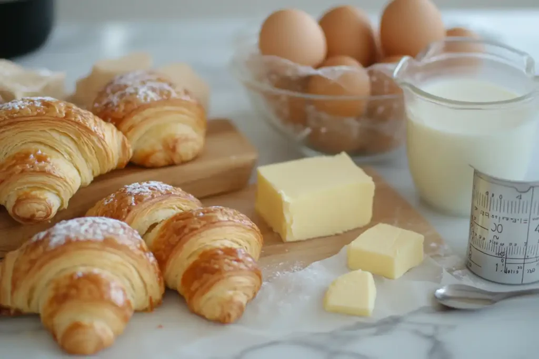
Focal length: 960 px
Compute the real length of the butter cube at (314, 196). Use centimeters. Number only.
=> 7.4
